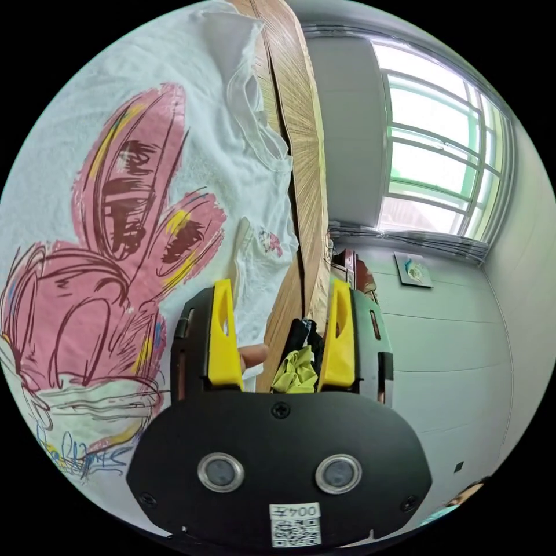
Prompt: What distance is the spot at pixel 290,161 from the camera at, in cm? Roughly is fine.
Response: about 31 cm

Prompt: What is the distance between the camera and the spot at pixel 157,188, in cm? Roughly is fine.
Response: about 9 cm

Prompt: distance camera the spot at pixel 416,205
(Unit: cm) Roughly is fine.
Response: about 177 cm

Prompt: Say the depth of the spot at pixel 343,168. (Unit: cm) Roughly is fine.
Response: about 171 cm

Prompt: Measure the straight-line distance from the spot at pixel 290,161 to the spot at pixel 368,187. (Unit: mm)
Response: about 2160 mm

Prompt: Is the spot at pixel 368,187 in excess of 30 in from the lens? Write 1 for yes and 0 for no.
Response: 1

